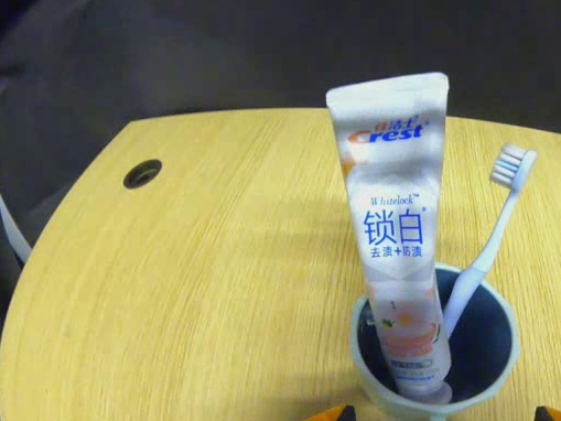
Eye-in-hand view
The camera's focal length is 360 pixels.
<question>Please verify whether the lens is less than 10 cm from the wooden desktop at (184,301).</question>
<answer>No</answer>
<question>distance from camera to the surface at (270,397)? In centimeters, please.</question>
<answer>20.3 cm</answer>
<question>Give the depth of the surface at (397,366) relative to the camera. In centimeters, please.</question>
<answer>12.4 cm</answer>
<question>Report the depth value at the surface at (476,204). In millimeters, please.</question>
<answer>280 mm</answer>
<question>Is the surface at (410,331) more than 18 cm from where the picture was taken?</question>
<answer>No</answer>
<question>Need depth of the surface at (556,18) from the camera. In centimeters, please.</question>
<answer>23.3 cm</answer>
